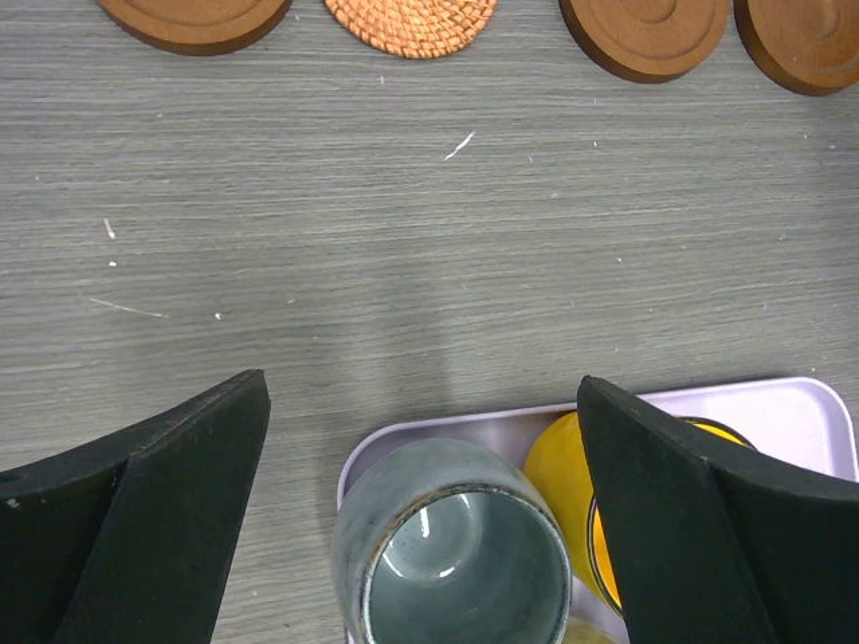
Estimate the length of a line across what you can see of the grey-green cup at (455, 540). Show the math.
Actual size ≈ 9.1 cm
Edge pixels: (333, 540), (563, 540)
Apparent size = 563 - 333 = 230 px
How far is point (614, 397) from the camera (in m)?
0.123
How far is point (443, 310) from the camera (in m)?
0.285
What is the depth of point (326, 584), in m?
0.262
